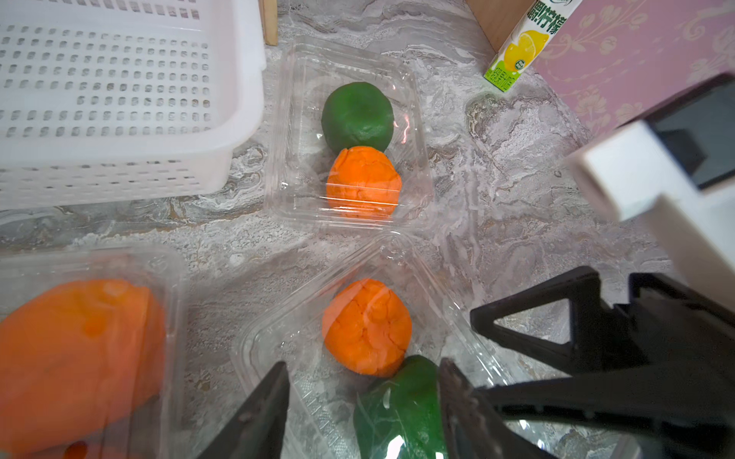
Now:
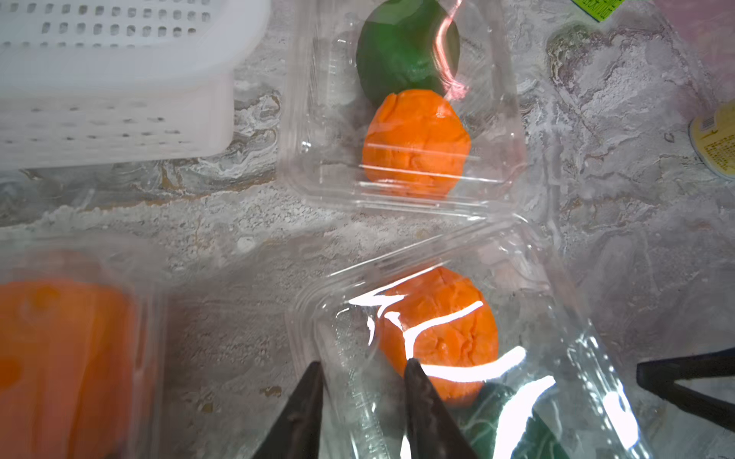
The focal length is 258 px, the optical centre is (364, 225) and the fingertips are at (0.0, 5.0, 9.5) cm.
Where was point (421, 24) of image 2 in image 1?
[366, 103]
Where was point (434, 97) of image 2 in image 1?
[373, 151]
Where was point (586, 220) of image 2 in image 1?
[498, 235]
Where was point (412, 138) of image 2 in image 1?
[357, 179]
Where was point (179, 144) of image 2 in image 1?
[190, 185]
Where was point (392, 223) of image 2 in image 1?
[351, 240]
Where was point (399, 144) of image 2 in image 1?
[349, 183]
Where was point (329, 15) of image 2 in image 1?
[301, 88]
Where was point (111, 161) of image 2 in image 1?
[131, 199]
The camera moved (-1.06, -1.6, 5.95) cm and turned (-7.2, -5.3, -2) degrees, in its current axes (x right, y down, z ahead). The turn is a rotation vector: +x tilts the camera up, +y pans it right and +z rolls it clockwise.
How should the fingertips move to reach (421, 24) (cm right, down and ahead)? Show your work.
Same point in image 1: (366, 103)
Lens distortion: small
Without the rotation = (366, 103) rotated by (7.2, 5.3, 2) degrees = (396, 60)
Disparity in y = 60 − 24 = 36 px
Pixels from centre = 60 − 225 = -165 px
Depth = (focal length × move down − pixels from centre × move ahead) ÷ disparity = (258 × (-1.6) − (-165) × 5.95) ÷ 36 = (-412.8 − (-981.75)) ÷ 36 = 568.95 ÷ 36 = 15.8 cm
Right of the camera ≈ 3.5 cm
Down from the camera ≈ -11.5 cm
From the fingertips = (right, down, depth) − fingertips = (3.5, -11.5, 15.8) − (0.0, 5.0, 9.5) = (3.5, -16.5, 6.3) cm
Would the fingertips close on that exact spot? no
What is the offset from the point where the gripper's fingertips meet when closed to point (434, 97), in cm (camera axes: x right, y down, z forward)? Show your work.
Same point in image 1: (373, 151)
Lens distortion: small
Without the rotation = (373, 151) rotated by (7.2, 5.3, 2) degrees = (401, 114)
Disparity in x = 401 − 434 = -33 px
Pixels from centre = 401 − 364 = 37 px
Depth = (focal length × move right − pixels from centre × move ahead) ÷ disparity = (258 × (-1.06) − 37 × 5.95) ÷ (-33) = (-273.48 − 220.15) ÷ (-33) = -493.63 ÷ (-33) = 15.0 cm
Right of the camera ≈ 4.0 cm
Down from the camera ≈ -6.9 cm
From the fingertips = (right, down, depth) − fingertips = (4.0, -6.9, 15.0) − (0.0, 5.0, 9.5) = (4.0, -11.9, 5.5) cm
Would the fingertips close on that exact spot? no
